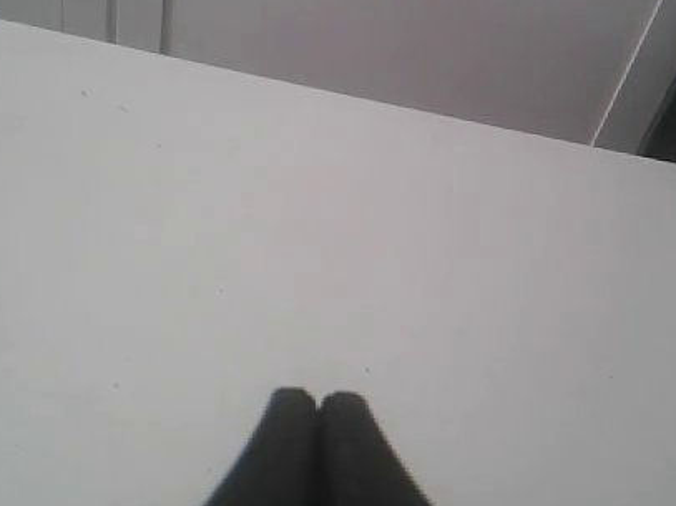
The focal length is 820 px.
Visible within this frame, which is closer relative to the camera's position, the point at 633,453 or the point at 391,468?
the point at 391,468

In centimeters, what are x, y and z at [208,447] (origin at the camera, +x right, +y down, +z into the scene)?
(-4.9, 7.3, 30.9)

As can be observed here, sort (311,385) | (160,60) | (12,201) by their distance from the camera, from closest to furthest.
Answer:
(311,385) < (12,201) < (160,60)

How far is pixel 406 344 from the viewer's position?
14.63 inches

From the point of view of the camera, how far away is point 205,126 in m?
0.474

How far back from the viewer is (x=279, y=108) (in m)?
0.506

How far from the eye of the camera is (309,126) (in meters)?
0.498

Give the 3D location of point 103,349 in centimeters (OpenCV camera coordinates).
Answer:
(-9.6, 3.9, 33.5)

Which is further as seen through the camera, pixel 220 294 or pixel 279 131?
pixel 279 131

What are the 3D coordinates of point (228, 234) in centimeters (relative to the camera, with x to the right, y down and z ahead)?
(-5.5, -0.9, 40.5)

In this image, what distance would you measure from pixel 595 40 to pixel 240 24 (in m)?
0.279

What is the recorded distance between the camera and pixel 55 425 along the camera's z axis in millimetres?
304

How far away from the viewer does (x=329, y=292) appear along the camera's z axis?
0.387m

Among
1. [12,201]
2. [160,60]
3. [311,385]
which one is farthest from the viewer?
[160,60]

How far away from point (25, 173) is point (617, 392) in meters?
0.304

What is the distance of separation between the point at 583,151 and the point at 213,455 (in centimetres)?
33.9

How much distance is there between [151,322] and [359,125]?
0.702 ft

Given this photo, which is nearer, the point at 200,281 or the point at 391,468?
the point at 391,468

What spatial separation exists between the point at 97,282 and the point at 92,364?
0.048m

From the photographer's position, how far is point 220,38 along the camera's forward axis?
0.660 meters

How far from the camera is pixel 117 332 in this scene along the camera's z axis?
0.343 meters

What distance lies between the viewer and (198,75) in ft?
1.701

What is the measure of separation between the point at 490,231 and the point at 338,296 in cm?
11.0
